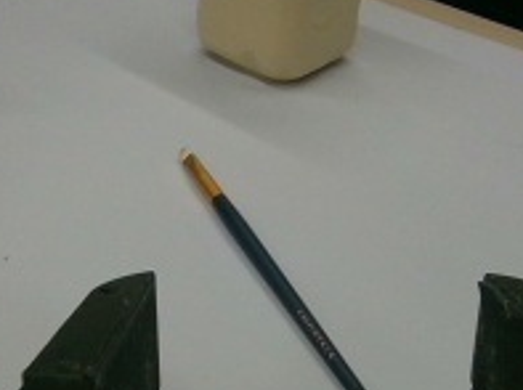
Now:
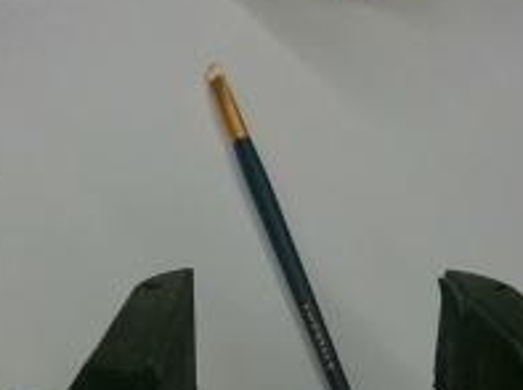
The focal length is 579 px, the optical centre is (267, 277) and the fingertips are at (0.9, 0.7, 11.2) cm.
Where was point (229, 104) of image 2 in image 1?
[203, 173]
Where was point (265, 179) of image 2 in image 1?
[244, 223]
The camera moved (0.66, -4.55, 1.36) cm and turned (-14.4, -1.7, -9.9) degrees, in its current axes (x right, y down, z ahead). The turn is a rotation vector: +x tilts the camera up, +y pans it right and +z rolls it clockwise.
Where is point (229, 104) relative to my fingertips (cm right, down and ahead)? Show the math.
Match in image 1: (203, 173)
Lens distortion: small
With the camera's turn undone = (203, 173) rotated by (14.4, 1.7, 9.9) degrees = (249, 4)
Shift in y = 4 - 104 = -100 px
Pixels from centre = 4 - 277 = -273 px
Depth = (focal length · move down - pixels from centre · move ahead) / shift = (579 · (-4.55) - (-273) · 1.36) / (-100) = (-2634.45 - (-371.28)) / (-100) = -2263.17 / (-100) = 22.6 cm
Right of the camera = (x - centre x) · depth / focal length = (229 - 267) · 22.6 / 579 = -1.5 cm
Down from the camera = (y - centre y) · depth / focal length = (104 - 277) · 22.6 / 579 = -6.8 cm
Offset = (right, down, depth) - fingertips = (-1.5, -6.8, 22.6) - (0.9, 0.7, 11.2) = (-2.4, -7.5, 11.4) cm
Would the fingertips close on that exact spot? no
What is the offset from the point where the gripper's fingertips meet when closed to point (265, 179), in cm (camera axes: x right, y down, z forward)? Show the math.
Match in image 1: (244, 223)
Lens distortion: small
With the camera's turn undone = (244, 223) rotated by (14.4, 1.7, 9.9) degrees = (284, 68)
Shift in y = 68 - 179 = -111 px
Pixels from centre = 68 - 277 = -209 px
Depth = (focal length · move down - pixels from centre · move ahead) / shift = (579 · (-4.55) - (-209) · 1.36) / (-111) = (-2634.45 - (-284.24)) / (-111) = -2350.21 / (-111) = 21.2 cm
Right of the camera = (x - centre x) · depth / focal length = (265 - 267) · 21.2 / 579 = -0.1 cm
Down from the camera = (y - centre y) · depth / focal length = (179 - 277) · 21.2 / 579 = -3.6 cm
Offset = (right, down, depth) - fingertips = (-0.1, -3.6, 21.2) - (0.9, 0.7, 11.2) = (-1.0, -4.3, 10.0) cm
Would the fingertips close on that exact spot? no
